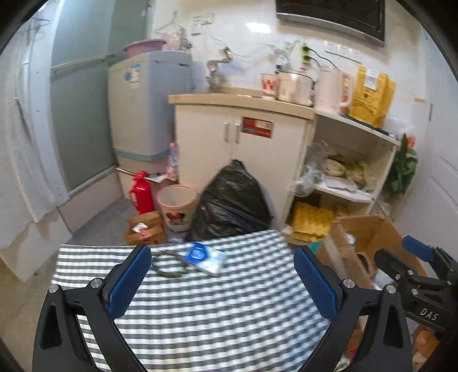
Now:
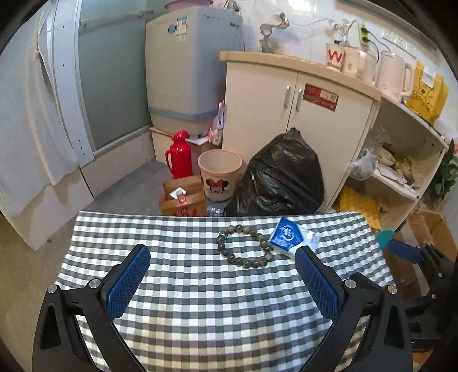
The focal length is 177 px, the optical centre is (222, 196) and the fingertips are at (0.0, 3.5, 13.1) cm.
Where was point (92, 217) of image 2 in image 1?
[73, 248]
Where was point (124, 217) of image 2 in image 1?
[99, 248]
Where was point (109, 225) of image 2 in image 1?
[88, 253]
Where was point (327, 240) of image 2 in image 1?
[236, 256]
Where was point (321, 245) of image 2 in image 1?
[230, 261]
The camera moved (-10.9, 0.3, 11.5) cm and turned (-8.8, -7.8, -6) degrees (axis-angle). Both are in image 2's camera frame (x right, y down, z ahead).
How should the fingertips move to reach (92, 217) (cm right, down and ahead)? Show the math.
Same point in image 1: (73, 248)
Lens distortion: too large to triangulate
Depth ~ 24.9 cm
Right of the camera ~ -22.8 cm
Down from the camera ~ 3.7 cm
Offset = (right, down, depth) - fingertips = (-22.8, 3.7, 24.9) - (0.0, 3.5, 13.1) = (-22.8, 0.2, 11.8) cm
Between the fingers? no
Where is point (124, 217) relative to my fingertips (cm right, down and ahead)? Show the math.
Same point in image 1: (99, 248)
Lens distortion: too large to triangulate
Depth ~ 26.4 cm
Right of the camera ~ -16.5 cm
Down from the camera ~ 3.5 cm
Offset = (right, down, depth) - fingertips = (-16.5, 3.5, 26.4) - (0.0, 3.5, 13.1) = (-16.5, 0.0, 13.3) cm
Between the fingers? no
